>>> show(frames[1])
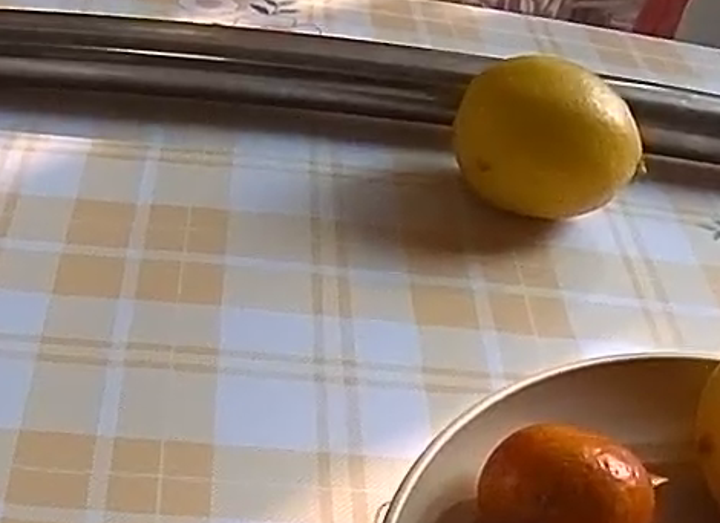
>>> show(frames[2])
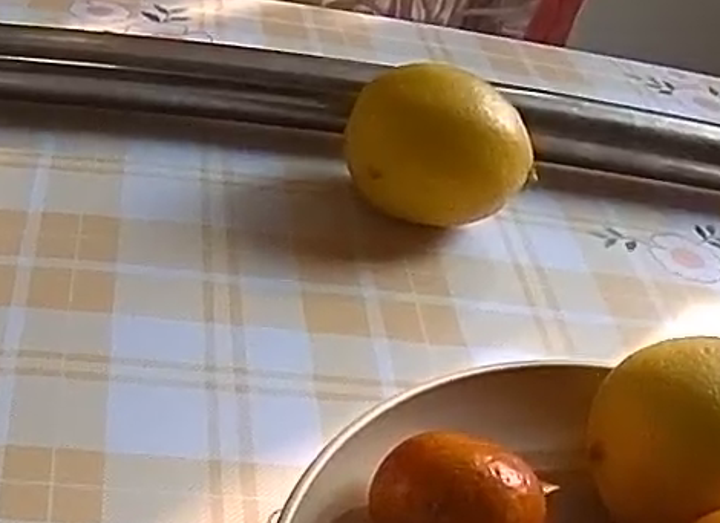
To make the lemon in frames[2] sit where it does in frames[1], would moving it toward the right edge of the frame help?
Yes.
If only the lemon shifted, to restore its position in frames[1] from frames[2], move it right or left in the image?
Right.
